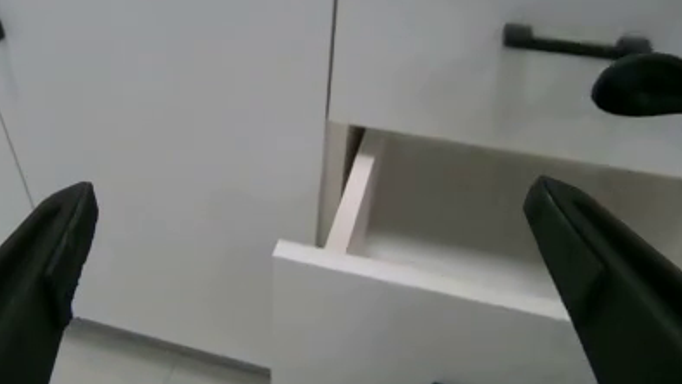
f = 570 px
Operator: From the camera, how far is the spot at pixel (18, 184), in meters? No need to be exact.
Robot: 0.68 m.
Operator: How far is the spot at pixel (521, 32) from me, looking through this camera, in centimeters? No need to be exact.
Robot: Approximately 46 cm.
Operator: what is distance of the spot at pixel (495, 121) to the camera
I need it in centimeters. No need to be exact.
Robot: The spot at pixel (495, 121) sits about 52 cm away.
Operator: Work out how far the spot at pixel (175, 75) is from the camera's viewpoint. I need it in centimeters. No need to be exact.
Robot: Roughly 55 cm from the viewpoint.
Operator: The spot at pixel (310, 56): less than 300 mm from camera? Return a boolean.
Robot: False
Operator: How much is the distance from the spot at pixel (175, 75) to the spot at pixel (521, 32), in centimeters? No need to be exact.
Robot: Around 31 cm, point to point.
